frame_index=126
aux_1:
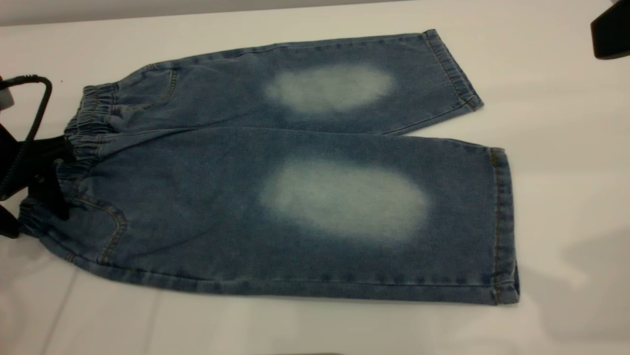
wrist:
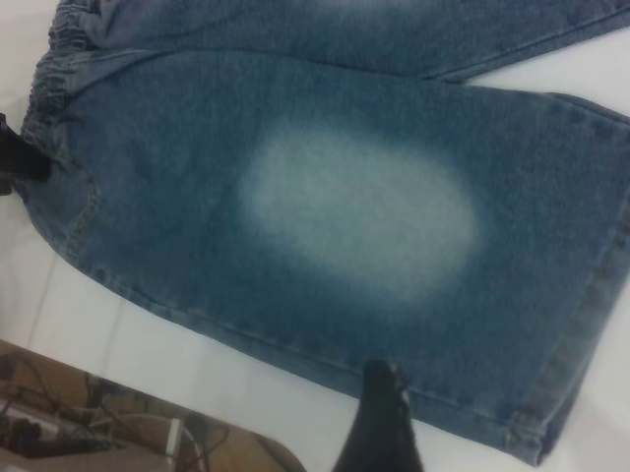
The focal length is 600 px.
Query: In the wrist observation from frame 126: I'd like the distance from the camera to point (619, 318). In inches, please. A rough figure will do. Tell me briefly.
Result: Point (619, 318) lies at roughly 13 in from the camera.
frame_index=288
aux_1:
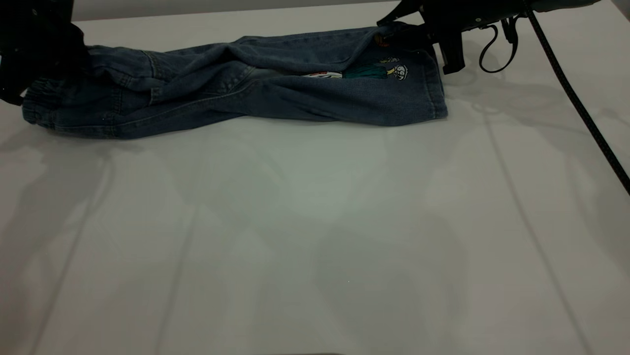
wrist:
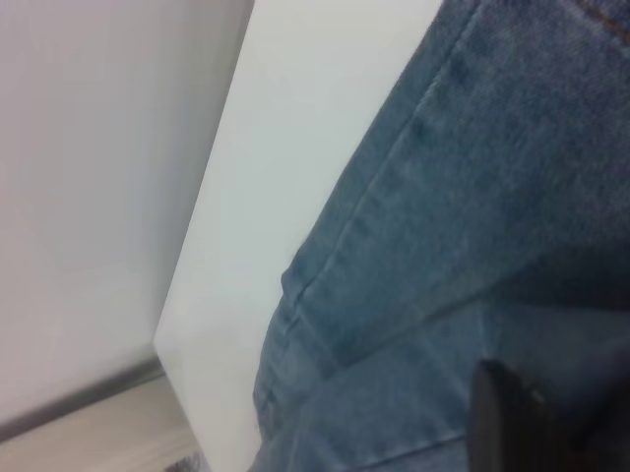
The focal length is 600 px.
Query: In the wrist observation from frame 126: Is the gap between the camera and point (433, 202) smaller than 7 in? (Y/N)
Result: N
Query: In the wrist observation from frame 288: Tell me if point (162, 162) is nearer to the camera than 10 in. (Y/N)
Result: N
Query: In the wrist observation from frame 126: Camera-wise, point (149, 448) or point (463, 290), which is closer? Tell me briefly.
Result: Looking at point (149, 448) and point (463, 290), the camera sits closer to point (463, 290).
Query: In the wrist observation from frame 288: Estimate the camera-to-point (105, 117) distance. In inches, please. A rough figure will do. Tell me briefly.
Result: The distance from the camera to point (105, 117) is 15 in.
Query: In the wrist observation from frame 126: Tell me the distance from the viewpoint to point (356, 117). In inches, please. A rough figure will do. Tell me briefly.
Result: The estimated depth of point (356, 117) from the camera is 16 in.
